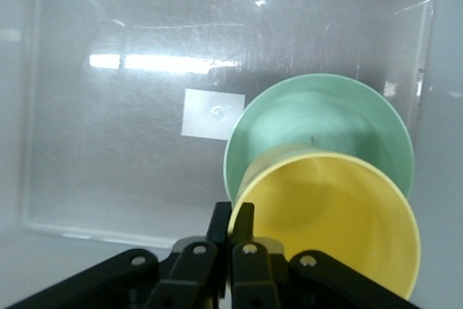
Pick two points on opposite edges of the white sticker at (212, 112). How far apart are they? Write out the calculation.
Actual size ≈ 3.5 cm
Edge pixels: (210, 138), (215, 92)
Apparent size = √((215 − 210)² + (138 − 92)²) = 46 px
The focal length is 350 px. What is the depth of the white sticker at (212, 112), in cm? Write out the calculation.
Depth = focal length × actual size / apparent size = 350 × 3.5 / 46 = 26.6 cm
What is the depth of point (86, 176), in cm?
27.1
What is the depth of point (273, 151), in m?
0.22
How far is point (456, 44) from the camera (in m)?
0.23
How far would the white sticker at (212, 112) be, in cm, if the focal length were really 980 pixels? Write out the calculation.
Depth = focal length × actual size / apparent size = 980 × 3.5 / 46 = 74.6 cm
